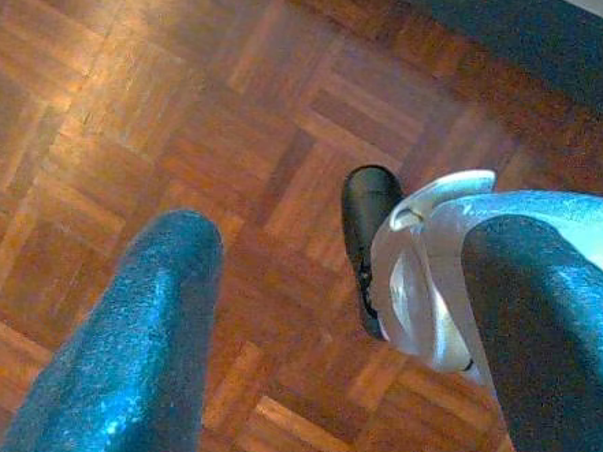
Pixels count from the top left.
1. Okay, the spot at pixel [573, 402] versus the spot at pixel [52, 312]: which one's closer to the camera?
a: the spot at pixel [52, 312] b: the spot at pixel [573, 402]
b
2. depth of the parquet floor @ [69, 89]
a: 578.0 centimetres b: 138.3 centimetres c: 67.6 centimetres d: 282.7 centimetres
c
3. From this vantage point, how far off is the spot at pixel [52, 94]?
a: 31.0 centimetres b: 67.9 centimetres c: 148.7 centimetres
b
